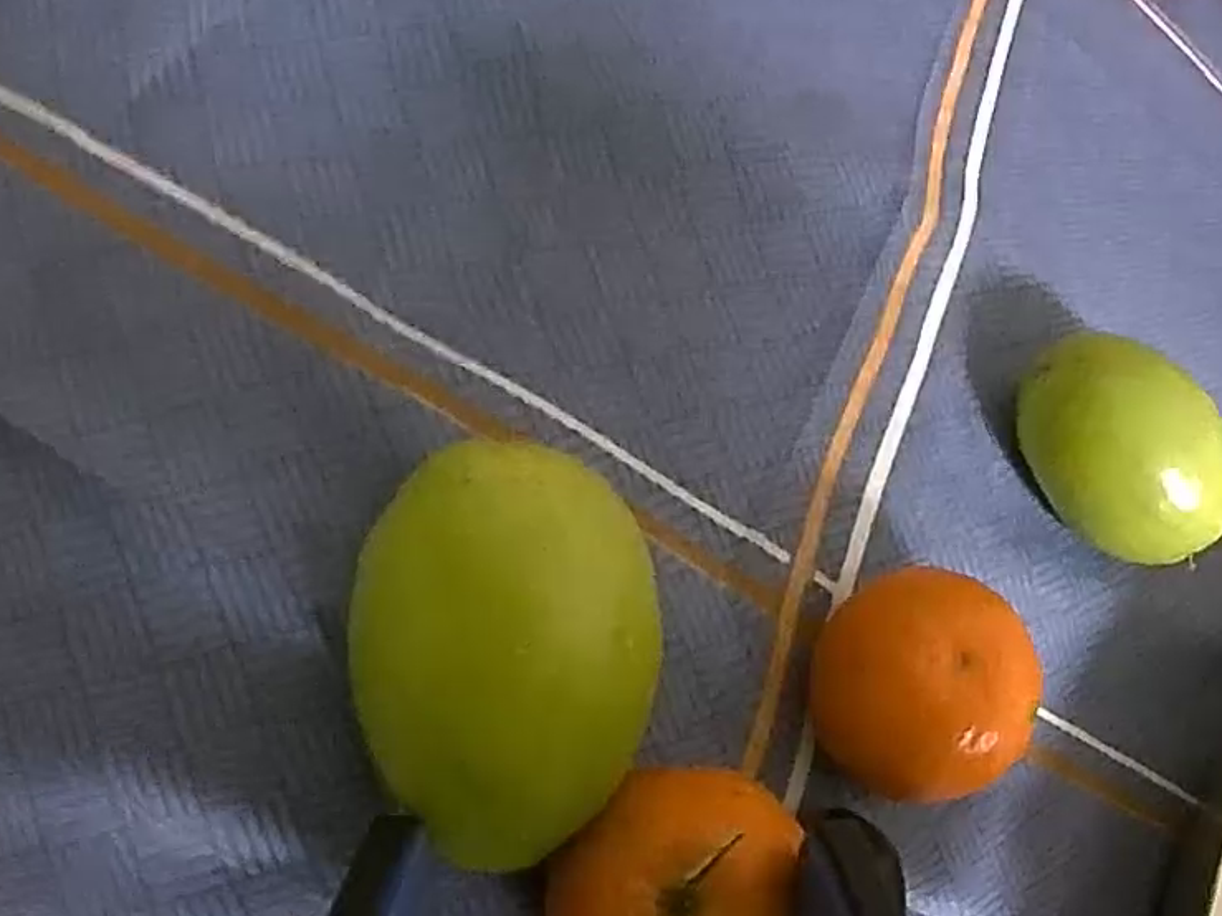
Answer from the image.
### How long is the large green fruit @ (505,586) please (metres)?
Best guess, 0.051m.

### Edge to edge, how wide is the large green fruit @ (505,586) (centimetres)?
I'd put it at 3.6cm.

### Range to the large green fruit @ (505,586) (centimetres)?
Somewhere near 10.9cm.

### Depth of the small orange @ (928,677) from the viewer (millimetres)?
About 138mm.

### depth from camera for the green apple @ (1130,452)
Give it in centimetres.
That's 16.3cm.

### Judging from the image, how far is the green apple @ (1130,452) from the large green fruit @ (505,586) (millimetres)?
Best guess: 120mm.

